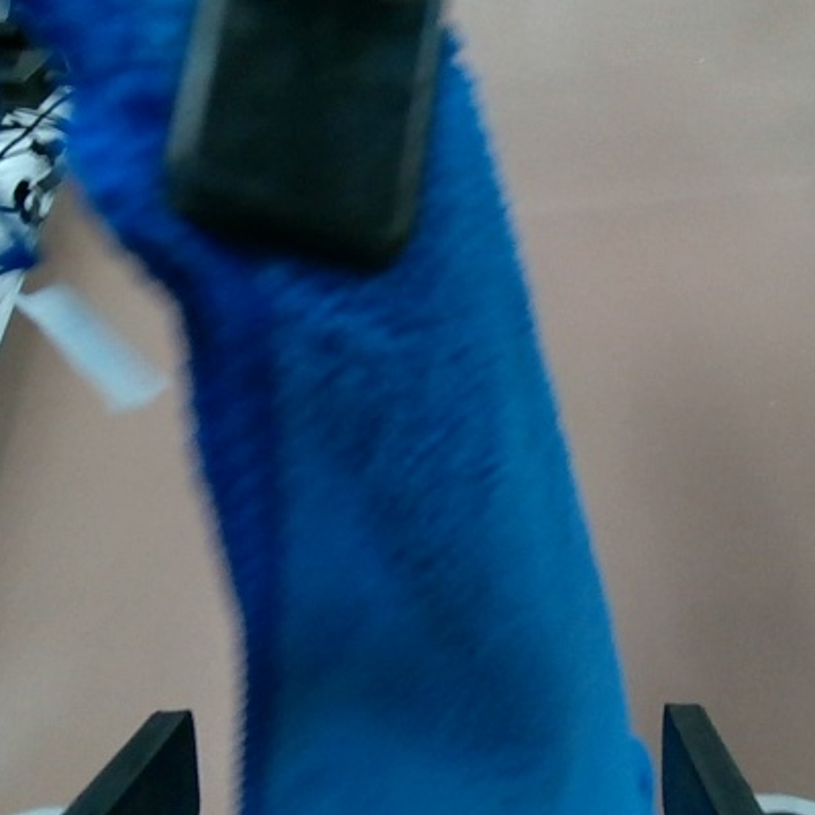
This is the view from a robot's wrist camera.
Q: I need to know whether the blue cloth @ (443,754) is less than 0.5 inches from the hand's fingertips. Yes or no?
A: no
